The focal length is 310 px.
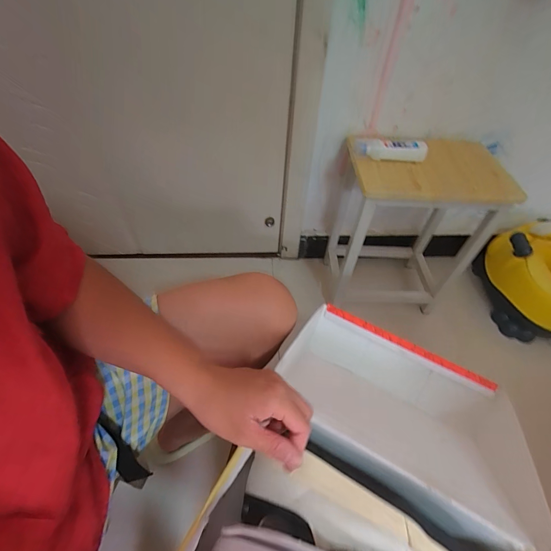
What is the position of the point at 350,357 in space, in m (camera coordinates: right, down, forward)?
(0.129, 0.141, 0.540)

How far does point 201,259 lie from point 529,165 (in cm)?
103.1

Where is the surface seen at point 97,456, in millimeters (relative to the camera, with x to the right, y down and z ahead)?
(-189, 193, 335)

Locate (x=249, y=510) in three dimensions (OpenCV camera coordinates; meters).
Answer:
(-0.027, 0.241, 0.323)

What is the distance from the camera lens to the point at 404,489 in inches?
13.02

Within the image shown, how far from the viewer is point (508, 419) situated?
0.47 meters

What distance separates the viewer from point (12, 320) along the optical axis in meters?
0.21

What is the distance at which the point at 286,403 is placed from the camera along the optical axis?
275mm

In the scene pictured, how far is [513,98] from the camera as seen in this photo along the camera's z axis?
73.9 centimetres

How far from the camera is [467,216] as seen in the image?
3.061 feet

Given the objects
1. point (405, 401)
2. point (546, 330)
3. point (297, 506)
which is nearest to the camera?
point (297, 506)

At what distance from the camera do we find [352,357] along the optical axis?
1.769 ft

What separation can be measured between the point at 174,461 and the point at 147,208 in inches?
26.26

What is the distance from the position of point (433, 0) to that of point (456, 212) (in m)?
0.53

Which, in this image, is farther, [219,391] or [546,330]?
[546,330]

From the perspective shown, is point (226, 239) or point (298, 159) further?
point (226, 239)

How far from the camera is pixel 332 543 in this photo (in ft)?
0.98

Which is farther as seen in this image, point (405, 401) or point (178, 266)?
point (178, 266)

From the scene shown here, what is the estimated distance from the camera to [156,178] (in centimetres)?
82.3

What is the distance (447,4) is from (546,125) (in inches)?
17.37

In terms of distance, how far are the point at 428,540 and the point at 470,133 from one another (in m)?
0.85

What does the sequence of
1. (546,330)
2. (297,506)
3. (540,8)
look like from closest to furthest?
(297,506)
(540,8)
(546,330)

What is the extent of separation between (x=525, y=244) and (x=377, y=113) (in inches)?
21.72
